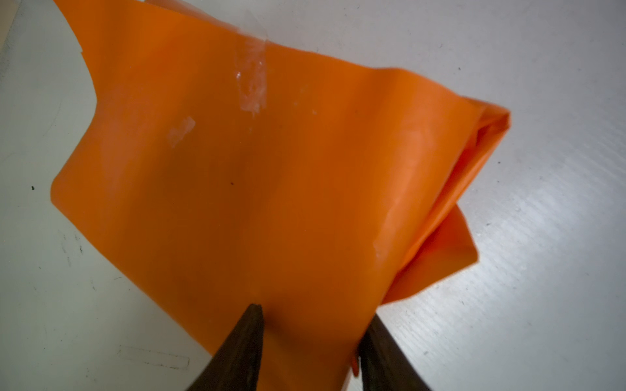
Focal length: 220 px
How far off is point <181, 121> from whoever took this picture?

Approximately 12.8 cm.

Which of these is closer to the viewer: point <444, 363> or point <132, 319>?

Point <444, 363> is nearer.

Looking at this photo, what's the depth of point <429, 204>?

Maybe 7.9 cm.

What distance is point <529, 162> from the camera at?

About 13.0 cm from the camera.

How far into the scene is point <98, 187>, counting from the camera?

It's roughly 14.9 cm from the lens.

Now find how far point <429, 204> is from point <132, 319>.

Roughly 29.3 cm in a straight line.

What's the depth of point <360, 318> in this frame?

Depth: 8.1 cm.

Give me the direct distance from point <444, 363> to point <181, 121>.

Estimated: 21.9 cm.

